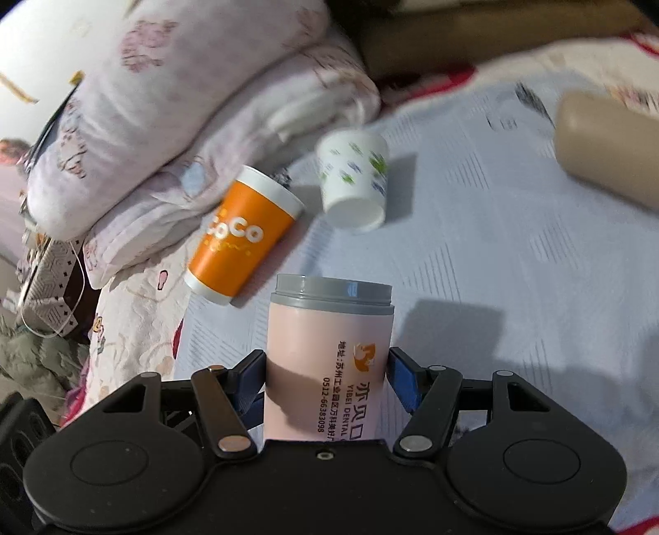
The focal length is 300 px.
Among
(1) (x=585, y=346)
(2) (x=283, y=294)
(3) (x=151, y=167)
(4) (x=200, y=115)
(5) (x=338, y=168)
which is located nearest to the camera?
(2) (x=283, y=294)

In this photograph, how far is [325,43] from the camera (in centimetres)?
31.5

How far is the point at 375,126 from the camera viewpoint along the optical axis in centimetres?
31.3

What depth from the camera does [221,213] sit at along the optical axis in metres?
0.278

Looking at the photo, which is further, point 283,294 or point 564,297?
point 564,297

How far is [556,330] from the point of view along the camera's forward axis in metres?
0.150

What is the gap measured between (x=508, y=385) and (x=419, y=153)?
0.258 metres

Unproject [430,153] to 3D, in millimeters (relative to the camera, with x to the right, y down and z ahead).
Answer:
(103, -130, 267)

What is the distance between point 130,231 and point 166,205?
7.6 centimetres

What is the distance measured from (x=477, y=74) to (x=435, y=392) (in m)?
0.431

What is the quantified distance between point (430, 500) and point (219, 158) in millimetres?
401

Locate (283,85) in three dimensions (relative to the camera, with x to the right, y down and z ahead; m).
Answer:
(-0.045, -0.227, 0.290)

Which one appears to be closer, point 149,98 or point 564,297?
point 564,297

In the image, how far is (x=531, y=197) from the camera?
7.62 inches

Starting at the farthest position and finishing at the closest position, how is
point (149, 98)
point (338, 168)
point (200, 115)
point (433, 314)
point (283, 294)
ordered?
point (200, 115), point (149, 98), point (338, 168), point (433, 314), point (283, 294)

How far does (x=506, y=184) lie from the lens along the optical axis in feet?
0.690

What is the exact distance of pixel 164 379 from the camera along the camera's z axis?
347 millimetres

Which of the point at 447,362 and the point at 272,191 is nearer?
the point at 447,362

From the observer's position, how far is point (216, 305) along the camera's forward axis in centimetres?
32.8

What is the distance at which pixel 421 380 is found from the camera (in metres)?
0.094

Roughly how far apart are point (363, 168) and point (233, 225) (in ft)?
0.413

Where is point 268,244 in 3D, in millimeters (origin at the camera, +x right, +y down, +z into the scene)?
(-53, -41, 289)

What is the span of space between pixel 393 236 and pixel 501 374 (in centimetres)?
17.9
